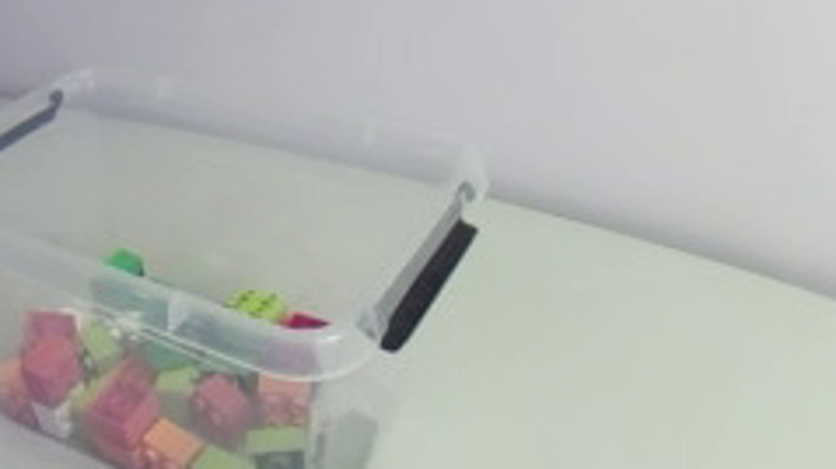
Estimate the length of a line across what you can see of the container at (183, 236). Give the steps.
True size ≈ 22.9 cm
Edge pixels: (78, 451), (221, 101)
Apparent size = √((221 - 78)² + (451 - 101)²) = 378 px
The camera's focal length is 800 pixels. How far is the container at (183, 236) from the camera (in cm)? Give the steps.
Depth = focal length × true size / apparent size = 800 × 22.9 / 378 = 48.5 cm
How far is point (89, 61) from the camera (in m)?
0.837
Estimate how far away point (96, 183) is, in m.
0.534
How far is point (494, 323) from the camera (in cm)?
57.5
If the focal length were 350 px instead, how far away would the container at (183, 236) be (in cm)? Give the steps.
Depth = focal length × true size / apparent size = 350 × 22.9 / 378 = 21.2 cm
